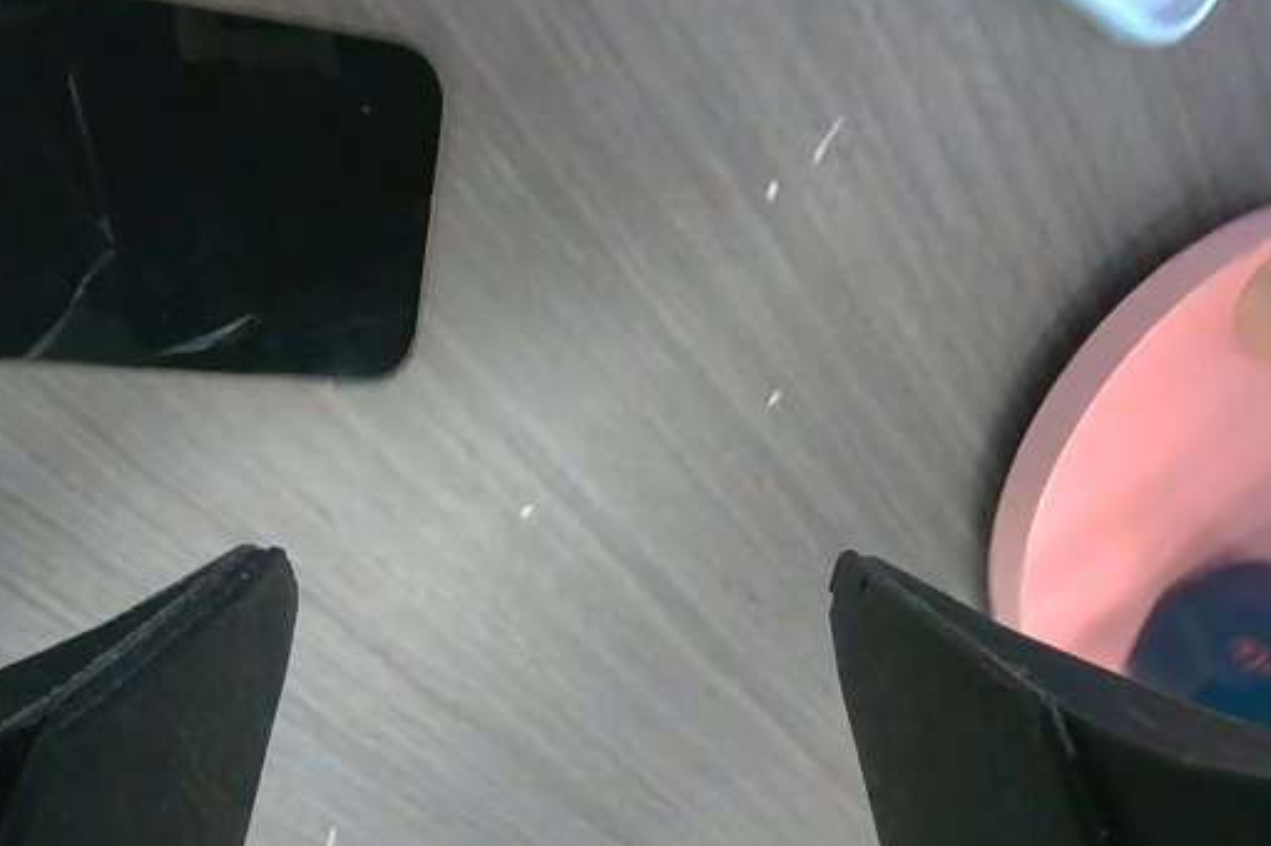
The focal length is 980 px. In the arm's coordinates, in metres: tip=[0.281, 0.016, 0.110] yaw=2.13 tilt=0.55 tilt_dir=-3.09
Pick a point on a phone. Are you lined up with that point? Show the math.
Phone: at (58, 172)
Spot straight below the gripper: (447, 381)
Offset right in the image ≈ -0.074 m
Offset up in the image ≈ 0.053 m
Image right, in the arm's axes = (cos(yaw), sin(yaw)) = (cos(2.13), sin(2.13)) = (-0.531, 0.848)
Image up, in the arm's axes = (-sin(yaw), cos(yaw)) = (-0.848, -0.531)
Move = offset right × image right + offset up × image up = -0.074 × (-0.531, 0.848) + 0.053 × (-0.848, -0.531) = (-0.006, -0.091) m
Target = tip + move = (0.281, 0.016) + (-0.006, -0.091) = (0.275, -0.075) m
Length of the move = √((-0.006)² + (-0.091)²) = 0.091 m
Lined up (within 0.02 m)? 0.091 ≥ 0.02, so no
